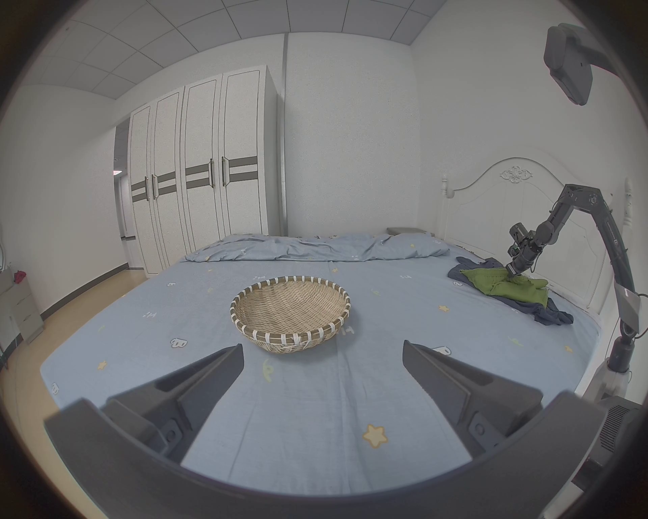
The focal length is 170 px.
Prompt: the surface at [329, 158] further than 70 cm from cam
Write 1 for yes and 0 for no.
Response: 1

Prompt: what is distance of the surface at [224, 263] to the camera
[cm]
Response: 86.8 cm.

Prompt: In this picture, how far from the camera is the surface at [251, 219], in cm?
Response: 135.7 cm.

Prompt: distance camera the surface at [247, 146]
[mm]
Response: 1157 mm.

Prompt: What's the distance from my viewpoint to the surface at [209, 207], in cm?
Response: 128.5 cm.

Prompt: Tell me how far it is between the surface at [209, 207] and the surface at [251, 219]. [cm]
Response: 39.9 cm.

